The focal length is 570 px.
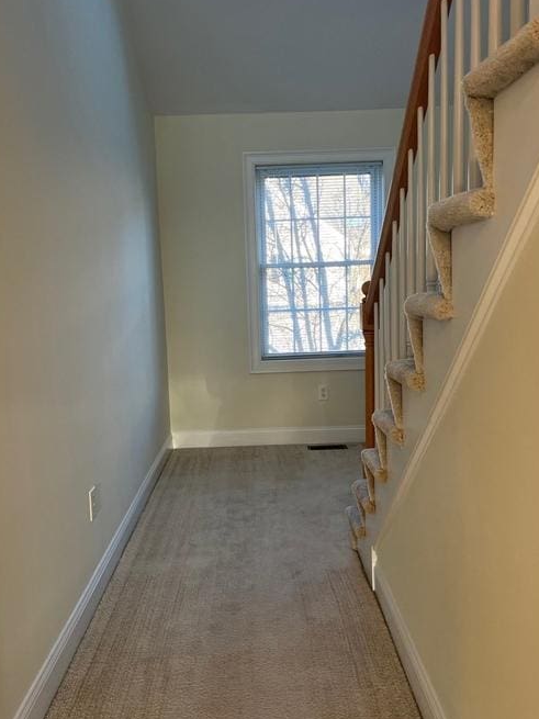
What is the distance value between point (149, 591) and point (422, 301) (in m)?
1.57

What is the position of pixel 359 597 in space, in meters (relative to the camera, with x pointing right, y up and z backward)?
(0.33, -0.88, -2.12)

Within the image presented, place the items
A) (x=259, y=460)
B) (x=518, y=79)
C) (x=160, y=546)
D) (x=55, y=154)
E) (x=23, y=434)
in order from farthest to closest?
(x=259, y=460)
(x=160, y=546)
(x=55, y=154)
(x=23, y=434)
(x=518, y=79)

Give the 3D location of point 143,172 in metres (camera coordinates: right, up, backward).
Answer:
(-0.78, 1.15, -3.47)

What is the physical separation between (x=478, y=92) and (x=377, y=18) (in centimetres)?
272

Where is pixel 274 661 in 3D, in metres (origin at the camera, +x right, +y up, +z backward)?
(0.02, -0.94, -1.78)

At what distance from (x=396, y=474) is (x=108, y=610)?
1.17 meters

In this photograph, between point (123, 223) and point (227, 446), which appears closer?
point (123, 223)

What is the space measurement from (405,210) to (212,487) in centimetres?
212

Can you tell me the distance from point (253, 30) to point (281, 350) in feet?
6.82

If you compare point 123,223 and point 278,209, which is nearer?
point 123,223

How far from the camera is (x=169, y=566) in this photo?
239cm

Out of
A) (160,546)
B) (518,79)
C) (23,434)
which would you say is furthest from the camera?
(160,546)

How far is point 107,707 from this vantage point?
159 cm

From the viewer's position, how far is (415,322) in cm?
151

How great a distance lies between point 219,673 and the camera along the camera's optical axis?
1.73 m

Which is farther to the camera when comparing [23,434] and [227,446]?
[227,446]

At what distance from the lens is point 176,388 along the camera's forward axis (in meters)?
4.14

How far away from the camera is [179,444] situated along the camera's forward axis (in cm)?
416

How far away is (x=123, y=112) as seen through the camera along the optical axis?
9.73 ft

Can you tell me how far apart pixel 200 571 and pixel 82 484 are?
0.65 meters

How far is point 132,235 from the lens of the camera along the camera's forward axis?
3103 millimetres

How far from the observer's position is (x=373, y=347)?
2.56m
